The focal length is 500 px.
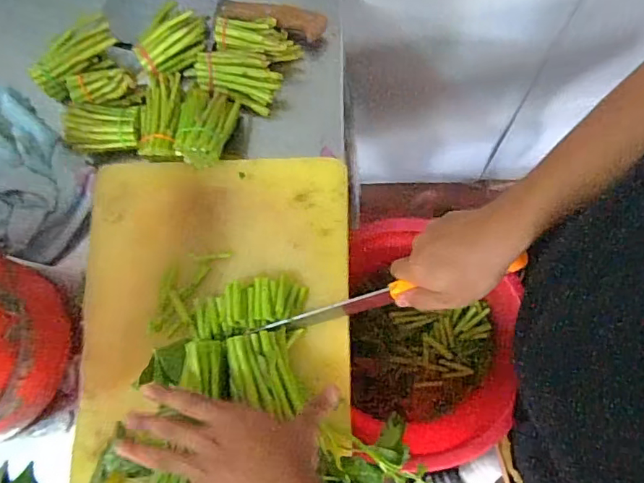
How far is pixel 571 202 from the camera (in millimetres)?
405

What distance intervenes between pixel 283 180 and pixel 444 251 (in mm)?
228

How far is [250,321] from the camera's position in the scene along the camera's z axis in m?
0.55

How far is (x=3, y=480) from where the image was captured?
57.3cm

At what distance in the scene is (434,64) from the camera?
2.934 feet

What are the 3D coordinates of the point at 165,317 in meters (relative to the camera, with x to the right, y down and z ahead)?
(-0.176, 0.087, 0.589)

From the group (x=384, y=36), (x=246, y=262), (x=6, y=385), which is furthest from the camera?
(x=384, y=36)

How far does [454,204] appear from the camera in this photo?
146.1 cm

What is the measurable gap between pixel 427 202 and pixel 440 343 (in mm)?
792

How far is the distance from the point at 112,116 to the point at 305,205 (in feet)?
0.84

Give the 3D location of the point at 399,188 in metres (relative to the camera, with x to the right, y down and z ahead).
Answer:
(0.229, -0.155, 1.468)

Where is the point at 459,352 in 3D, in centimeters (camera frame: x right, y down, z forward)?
(20.6, 16.6, 73.1)

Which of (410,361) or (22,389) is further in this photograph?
(410,361)

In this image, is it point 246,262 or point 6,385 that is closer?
point 6,385

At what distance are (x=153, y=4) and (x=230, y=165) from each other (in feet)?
0.99

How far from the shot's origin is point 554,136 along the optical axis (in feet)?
3.64

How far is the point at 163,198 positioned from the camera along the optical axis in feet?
2.07

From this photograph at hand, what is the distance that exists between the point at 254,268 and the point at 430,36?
1.627 ft

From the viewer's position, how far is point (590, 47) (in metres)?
0.81

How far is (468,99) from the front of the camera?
3.312ft

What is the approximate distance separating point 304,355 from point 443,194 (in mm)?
1010

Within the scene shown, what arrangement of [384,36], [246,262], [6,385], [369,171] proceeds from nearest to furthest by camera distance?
[6,385], [246,262], [384,36], [369,171]

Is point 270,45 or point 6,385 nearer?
point 6,385
